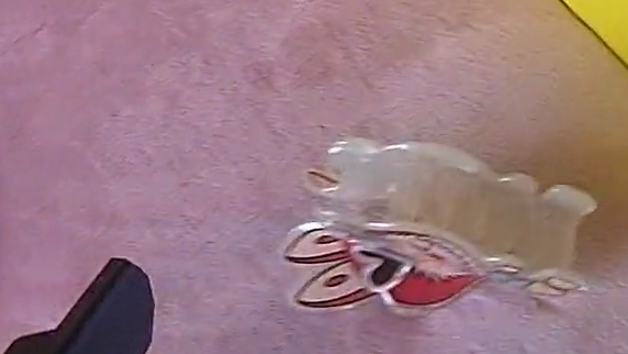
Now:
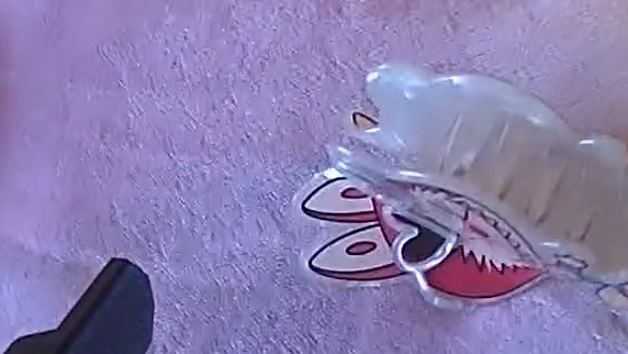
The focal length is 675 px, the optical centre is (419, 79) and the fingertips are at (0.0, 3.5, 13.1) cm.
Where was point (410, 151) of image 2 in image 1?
[367, 201]
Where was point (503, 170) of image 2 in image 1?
[447, 210]
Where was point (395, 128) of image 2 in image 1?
[353, 185]
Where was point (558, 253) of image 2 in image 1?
[498, 264]
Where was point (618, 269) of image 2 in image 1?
[543, 269]
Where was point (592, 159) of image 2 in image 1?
[510, 190]
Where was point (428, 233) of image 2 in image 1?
[390, 262]
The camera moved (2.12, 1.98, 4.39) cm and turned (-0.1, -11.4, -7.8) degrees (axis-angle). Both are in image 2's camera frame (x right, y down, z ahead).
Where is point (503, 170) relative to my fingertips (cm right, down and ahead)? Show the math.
Match in image 1: (447, 210)
Lens distortion: small
Without the rotation = (447, 210) rotated by (0.1, 11.4, 7.8) degrees = (565, 224)
Disparity in x = 565 - 503 = 62 px
Pixels from centre = 565 - 419 = 146 px
Depth = (focal length * move right - pixels from centre * move ahead) / disparity = (675 * 2.12 - 146 * 4.39) / 62 = (1431 - 640.94) / 62 = 790.06 / 62 = 12.7 cm
Right of the camera = (x - centre x) * depth / focal length = (503 - 419) * 12.7 / 675 = 1.6 cm
Down from the camera = (y - centre y) * depth / focal length = (170 - 79) * 12.7 / 675 = 1.7 cm
Offset = (right, down, depth) - fingertips = (1.6, 1.7, 12.7) - (0.0, 3.5, 13.1) = (1.6, -1.8, -0.4) cm
If I closed now, would that point be between the fingertips? maybe
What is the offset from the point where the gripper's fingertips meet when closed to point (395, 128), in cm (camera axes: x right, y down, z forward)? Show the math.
Match in image 1: (353, 185)
Lens distortion: small
Without the rotation = (353, 185) rotated by (0.1, 11.4, 7.8) degrees = (474, 183)
Disparity in x = 474 - 395 = 79 px
Pixels from centre = 474 - 419 = 55 px
Depth = (focal length * move right - pixels from centre * move ahead) / disparity = (675 * 2.12 - 55 * 4.39) / 79 = (1431 - 241.45) / 79 = 1189.55 / 79 = 15.1 cm
Right of the camera = (x - centre x) * depth / focal length = (395 - 419) * 15.1 / 675 = -0.5 cm
Down from the camera = (y - centre y) * depth / focal length = (128 - 79) * 15.1 / 675 = 1.1 cm
Offset = (right, down, depth) - fingertips = (-0.5, 1.1, 15.1) - (0.0, 3.5, 13.1) = (-0.5, -2.4, 2.0) cm
If I closed now, would that point be between the fingertips? no
